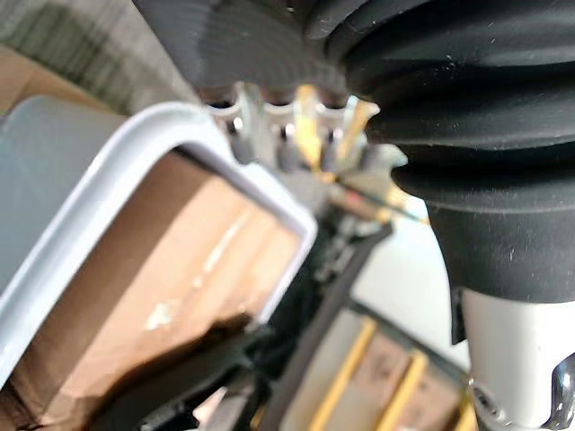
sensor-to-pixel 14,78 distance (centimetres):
35.7
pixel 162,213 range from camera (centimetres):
24.1
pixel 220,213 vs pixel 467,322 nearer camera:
pixel 467,322
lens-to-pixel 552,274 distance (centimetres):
6.1
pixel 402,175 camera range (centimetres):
7.4
